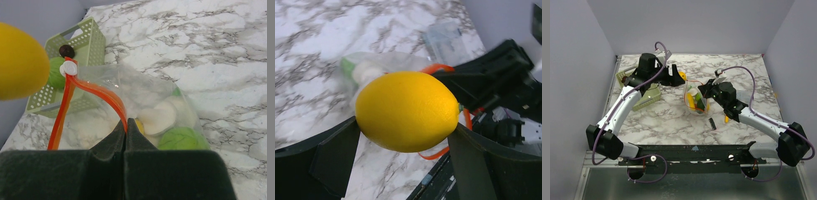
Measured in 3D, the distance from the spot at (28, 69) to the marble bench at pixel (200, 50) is 37 centimetres.
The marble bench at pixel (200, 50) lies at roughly 39 centimetres from the camera.
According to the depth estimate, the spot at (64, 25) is 71 centimetres from the camera.
